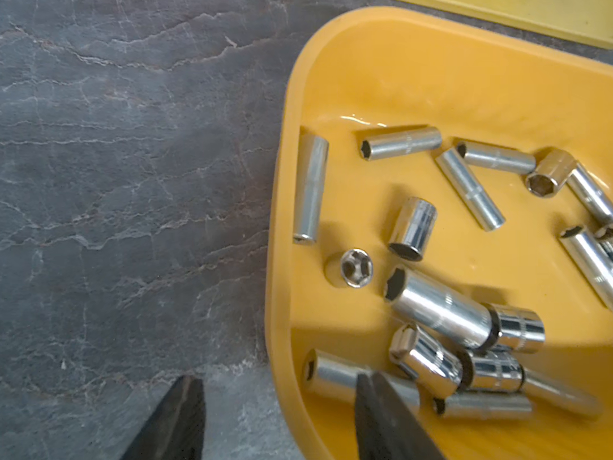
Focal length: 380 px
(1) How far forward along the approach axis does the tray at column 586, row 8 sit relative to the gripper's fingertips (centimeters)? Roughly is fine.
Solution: Close to 25 cm.
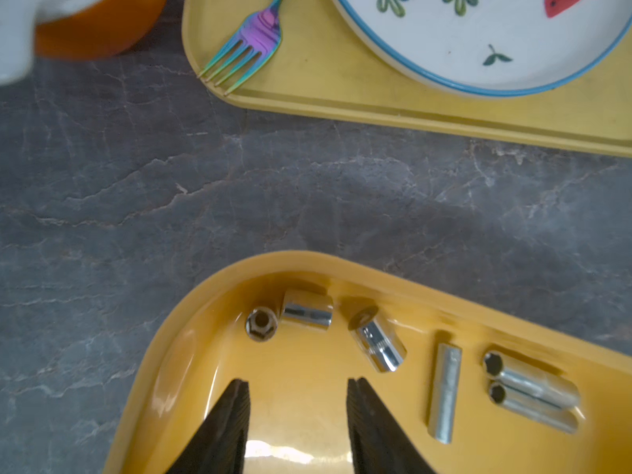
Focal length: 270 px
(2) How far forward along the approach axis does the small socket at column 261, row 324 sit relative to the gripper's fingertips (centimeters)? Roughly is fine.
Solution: Close to 3 cm.
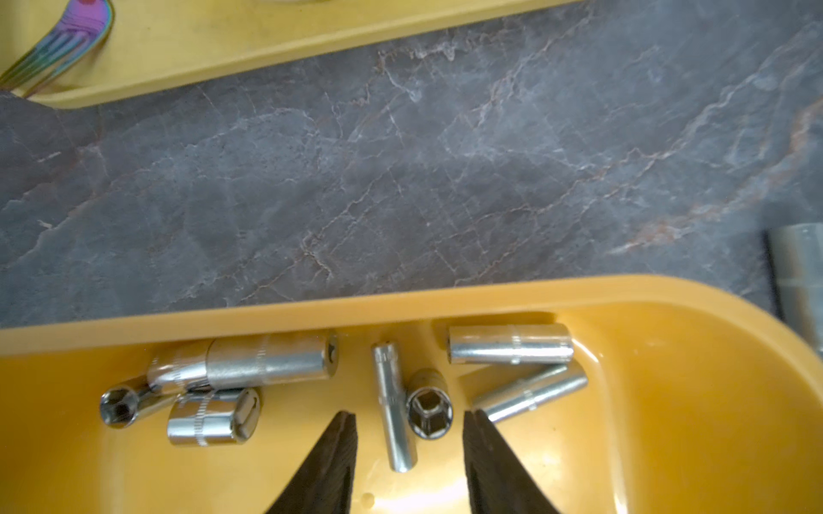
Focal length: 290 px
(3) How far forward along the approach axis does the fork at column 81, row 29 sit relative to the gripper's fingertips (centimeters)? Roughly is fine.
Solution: Close to 10 cm.
